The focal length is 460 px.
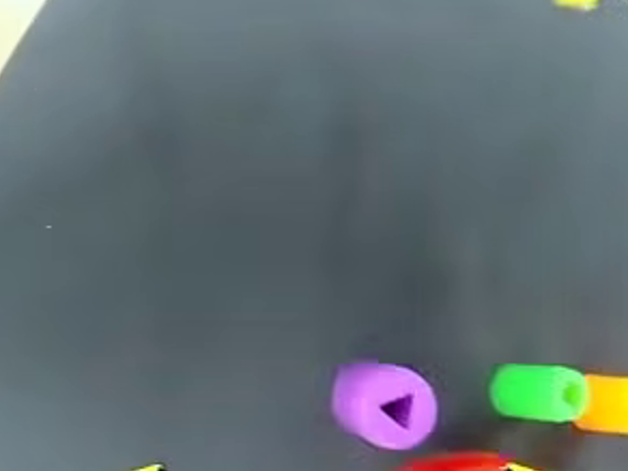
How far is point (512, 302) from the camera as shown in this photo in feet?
0.74

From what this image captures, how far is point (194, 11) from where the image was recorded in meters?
0.26

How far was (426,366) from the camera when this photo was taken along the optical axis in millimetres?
212

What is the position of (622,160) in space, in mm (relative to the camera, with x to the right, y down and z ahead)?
(214, -63, 266)

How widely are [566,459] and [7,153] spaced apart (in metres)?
0.37

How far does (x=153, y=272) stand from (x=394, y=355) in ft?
0.41

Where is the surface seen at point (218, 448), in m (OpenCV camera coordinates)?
(-0.046, 0.097, 0.192)

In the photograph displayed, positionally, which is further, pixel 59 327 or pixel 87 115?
pixel 87 115

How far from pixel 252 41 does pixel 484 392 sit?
0.782 feet

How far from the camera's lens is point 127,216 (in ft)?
0.72

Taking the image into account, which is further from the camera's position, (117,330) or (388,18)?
(388,18)

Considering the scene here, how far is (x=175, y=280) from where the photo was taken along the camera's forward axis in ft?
0.70

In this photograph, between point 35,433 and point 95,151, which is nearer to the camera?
point 35,433

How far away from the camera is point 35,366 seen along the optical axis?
194mm

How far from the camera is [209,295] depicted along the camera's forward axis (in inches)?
8.36

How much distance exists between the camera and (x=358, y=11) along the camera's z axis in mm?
273

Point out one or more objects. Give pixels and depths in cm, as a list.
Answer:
- purple cylinder (383,405): 16.6 cm

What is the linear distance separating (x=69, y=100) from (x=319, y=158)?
0.15 metres
